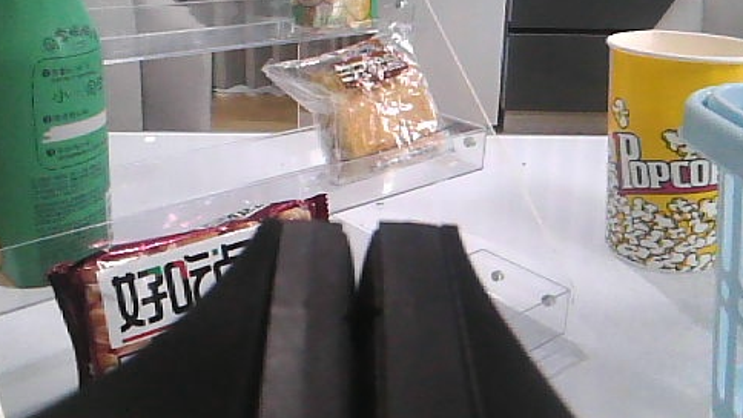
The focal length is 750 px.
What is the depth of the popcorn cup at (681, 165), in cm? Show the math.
Actual size ≈ 19.8 cm
Endpoints: (674, 271), (691, 33)
Size in pixels = √((691 - 674)² + (271 - 33)²) = 239 px
Depth = focal length × actual size / size in pixels = 750 × 19.8 / 239 = 62.1 cm
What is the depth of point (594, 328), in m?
0.524
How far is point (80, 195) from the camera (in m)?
0.362
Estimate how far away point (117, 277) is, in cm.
33.1
